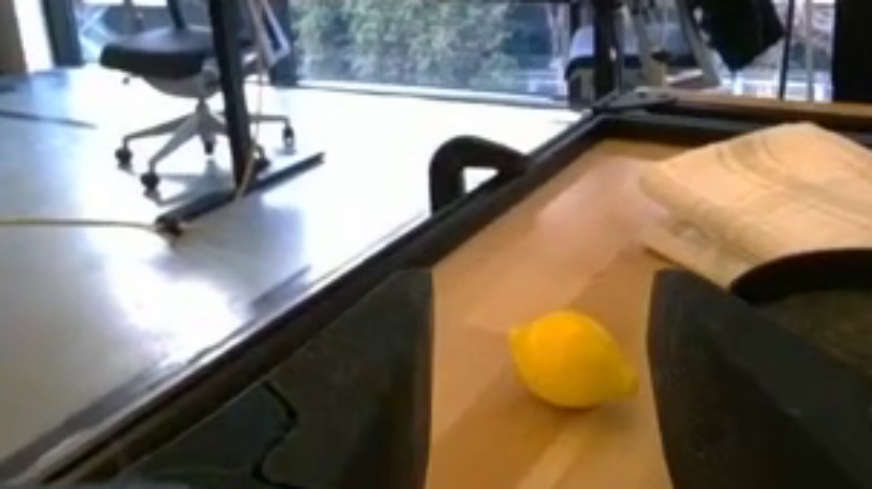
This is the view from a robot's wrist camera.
**Question:** I'm curious how wide the lemon is.
**Answer:** 4.5 centimeters.

**Question:** Camera-to-lemon range?
**Answer:** 42.3 centimeters.

